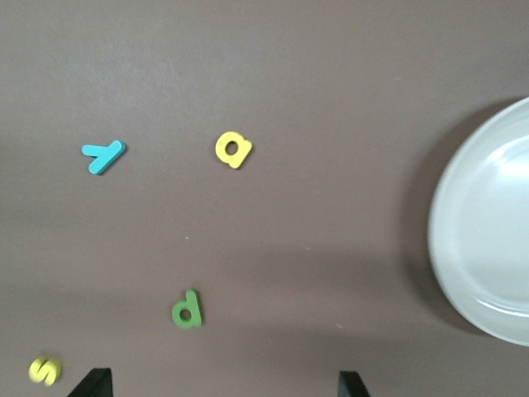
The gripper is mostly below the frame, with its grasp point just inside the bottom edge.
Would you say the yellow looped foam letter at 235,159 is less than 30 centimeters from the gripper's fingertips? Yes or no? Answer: Yes.
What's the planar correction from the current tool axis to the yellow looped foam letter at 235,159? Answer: 0.3 centimeters to the left and 10.6 centimeters up.
